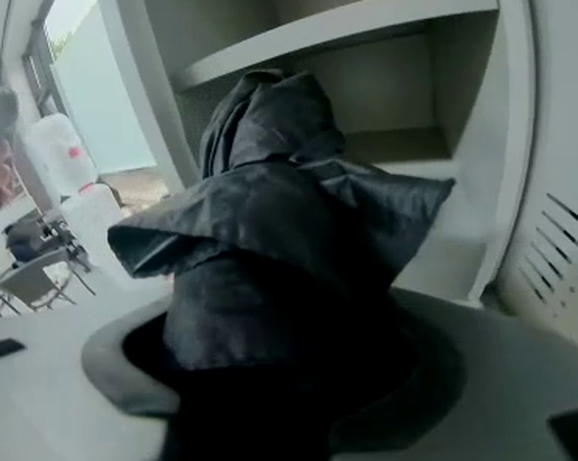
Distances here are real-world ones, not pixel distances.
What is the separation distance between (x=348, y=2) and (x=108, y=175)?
243.1cm

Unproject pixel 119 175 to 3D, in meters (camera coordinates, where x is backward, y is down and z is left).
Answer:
(-1.776, -0.423, 1.529)

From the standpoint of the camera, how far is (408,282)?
19.8 centimetres

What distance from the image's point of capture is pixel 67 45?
39.87 inches

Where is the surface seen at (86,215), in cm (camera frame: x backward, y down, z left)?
(-102.3, -1.6, 107.6)

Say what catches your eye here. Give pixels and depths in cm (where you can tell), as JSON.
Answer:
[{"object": "shelf", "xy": [357, 24], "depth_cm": 11.0}, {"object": "umbrella", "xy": [279, 215]}]

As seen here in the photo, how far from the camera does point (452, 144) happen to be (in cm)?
28.9

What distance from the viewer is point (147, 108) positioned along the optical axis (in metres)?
0.160

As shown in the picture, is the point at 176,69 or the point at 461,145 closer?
the point at 176,69

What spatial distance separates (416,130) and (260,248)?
0.483 metres

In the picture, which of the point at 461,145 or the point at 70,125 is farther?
the point at 70,125

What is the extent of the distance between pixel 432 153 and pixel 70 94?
102.56 inches

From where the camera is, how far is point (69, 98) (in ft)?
4.589

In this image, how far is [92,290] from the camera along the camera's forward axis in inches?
59.47

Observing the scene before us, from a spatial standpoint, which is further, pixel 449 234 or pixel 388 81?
pixel 388 81

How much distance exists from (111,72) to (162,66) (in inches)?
61.88

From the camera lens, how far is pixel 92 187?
3.418 ft

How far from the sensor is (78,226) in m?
1.024
